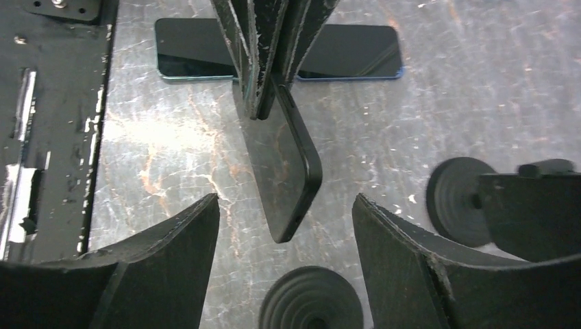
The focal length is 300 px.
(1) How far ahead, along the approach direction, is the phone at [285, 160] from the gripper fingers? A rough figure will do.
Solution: About 0.01 m.
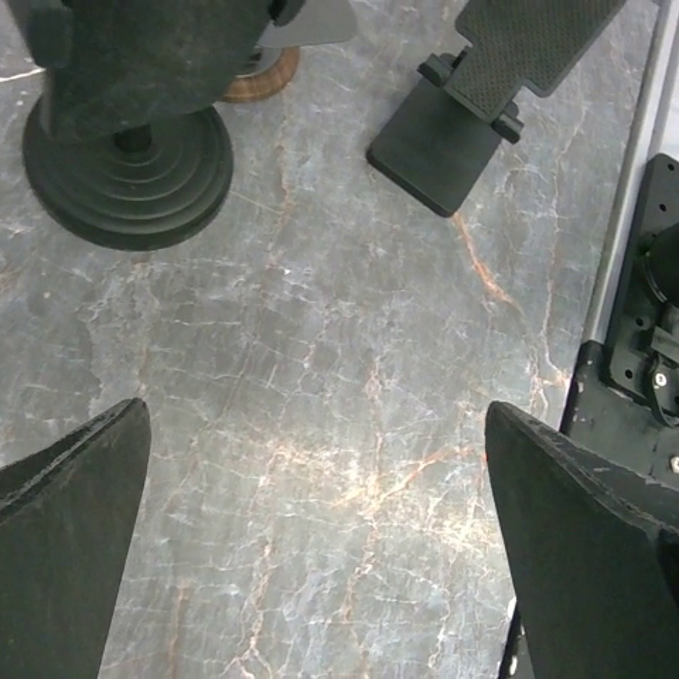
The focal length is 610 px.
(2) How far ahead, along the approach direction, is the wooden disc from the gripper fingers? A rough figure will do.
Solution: About 0.28 m.
